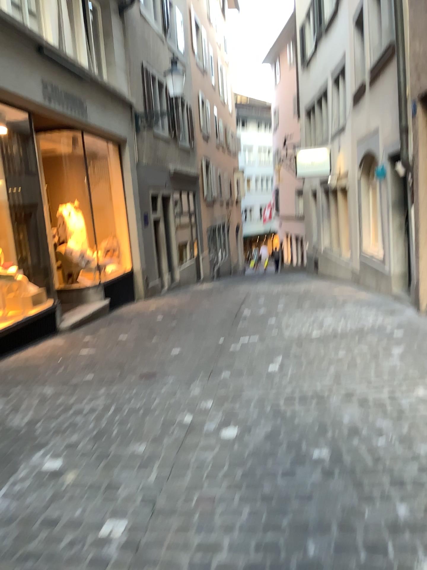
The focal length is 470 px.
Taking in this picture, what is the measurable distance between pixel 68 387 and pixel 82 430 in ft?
3.08

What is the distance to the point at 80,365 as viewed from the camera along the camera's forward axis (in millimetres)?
4805

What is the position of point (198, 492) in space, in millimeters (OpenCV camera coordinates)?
(-76, 1110, 2469)

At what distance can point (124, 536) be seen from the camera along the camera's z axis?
2135mm

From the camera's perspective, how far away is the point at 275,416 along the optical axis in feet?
11.1

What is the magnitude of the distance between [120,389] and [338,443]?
6.49 feet

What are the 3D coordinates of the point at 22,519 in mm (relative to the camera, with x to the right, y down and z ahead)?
(-915, 1153, 2279)

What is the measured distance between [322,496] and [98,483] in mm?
1198

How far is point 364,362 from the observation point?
14.7 ft

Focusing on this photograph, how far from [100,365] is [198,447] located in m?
2.08

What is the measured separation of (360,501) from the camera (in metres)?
2.27

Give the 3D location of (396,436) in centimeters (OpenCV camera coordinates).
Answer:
(113, 97, 291)

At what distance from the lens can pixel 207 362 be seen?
4812mm

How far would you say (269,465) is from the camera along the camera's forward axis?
8.84 feet

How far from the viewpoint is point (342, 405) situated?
3490 millimetres

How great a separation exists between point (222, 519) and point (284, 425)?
1102 millimetres

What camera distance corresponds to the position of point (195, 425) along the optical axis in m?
3.34
